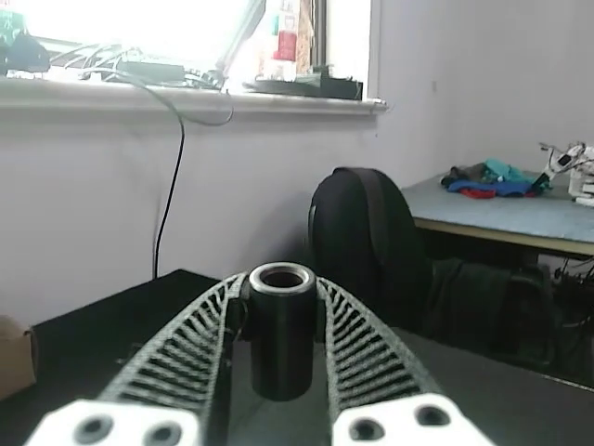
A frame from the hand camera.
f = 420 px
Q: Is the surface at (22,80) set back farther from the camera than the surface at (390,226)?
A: nope
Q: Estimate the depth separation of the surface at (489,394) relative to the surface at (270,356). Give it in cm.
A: 23.4 centimeters
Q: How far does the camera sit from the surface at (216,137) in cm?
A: 69.0 centimeters
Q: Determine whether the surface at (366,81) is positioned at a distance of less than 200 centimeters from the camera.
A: yep
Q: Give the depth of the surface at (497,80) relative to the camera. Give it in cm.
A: 143.1 centimeters
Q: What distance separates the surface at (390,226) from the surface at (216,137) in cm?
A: 32.5 centimeters
